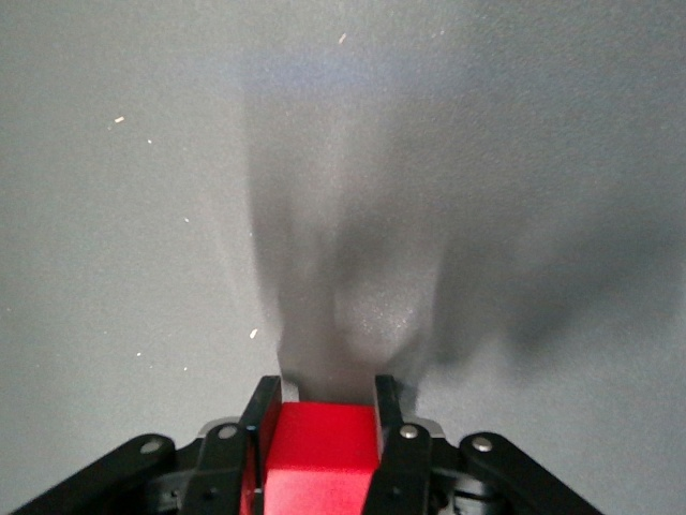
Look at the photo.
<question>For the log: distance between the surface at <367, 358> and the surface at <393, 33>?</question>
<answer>104 mm</answer>
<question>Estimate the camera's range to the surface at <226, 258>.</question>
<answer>148 mm</answer>
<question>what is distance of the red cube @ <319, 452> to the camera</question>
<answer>126 mm</answer>
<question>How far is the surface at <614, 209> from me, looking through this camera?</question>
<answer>114 mm</answer>
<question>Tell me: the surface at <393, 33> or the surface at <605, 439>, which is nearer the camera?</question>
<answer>the surface at <393, 33></answer>
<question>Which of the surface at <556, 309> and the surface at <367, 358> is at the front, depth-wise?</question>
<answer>the surface at <556, 309></answer>
